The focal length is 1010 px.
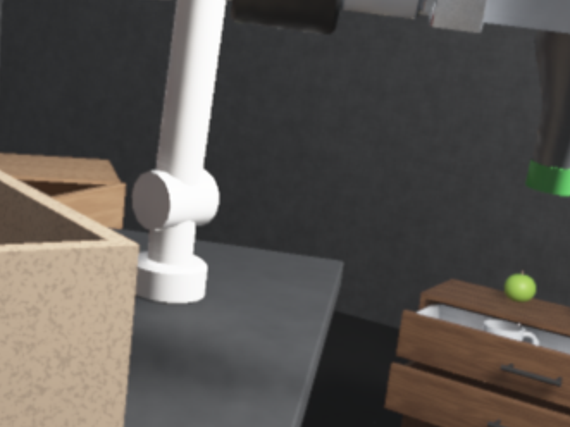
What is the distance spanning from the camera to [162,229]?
92.5 cm

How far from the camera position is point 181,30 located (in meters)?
0.886

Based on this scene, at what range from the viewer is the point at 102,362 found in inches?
17.35

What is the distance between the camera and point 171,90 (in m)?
0.901

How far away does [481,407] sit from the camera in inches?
79.09

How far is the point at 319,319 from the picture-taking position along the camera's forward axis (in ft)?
3.093

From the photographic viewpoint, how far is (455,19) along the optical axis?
0.624 meters
